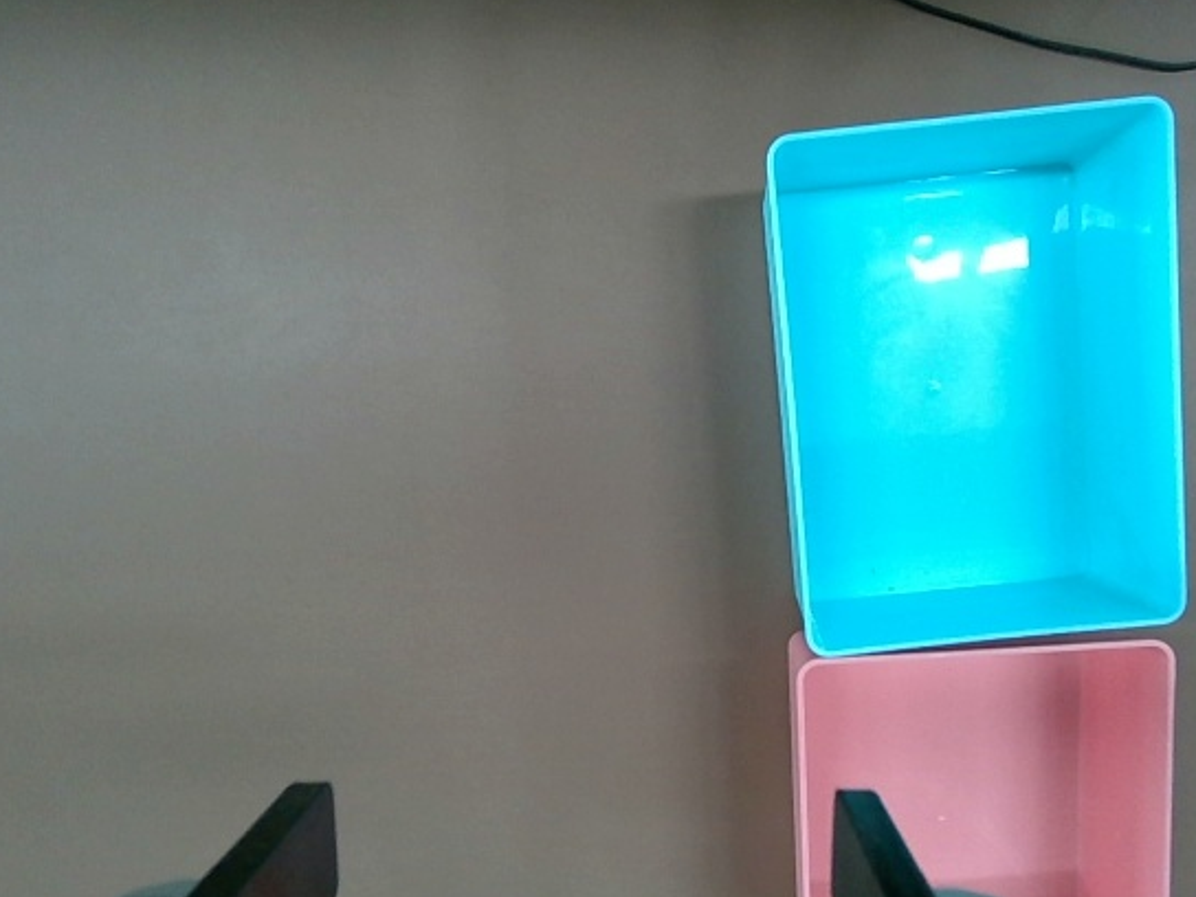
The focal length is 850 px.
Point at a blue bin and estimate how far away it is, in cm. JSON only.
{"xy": [977, 275], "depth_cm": 60.4}
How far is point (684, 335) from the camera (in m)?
0.613
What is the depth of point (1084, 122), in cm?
51.5
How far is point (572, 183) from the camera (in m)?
0.602
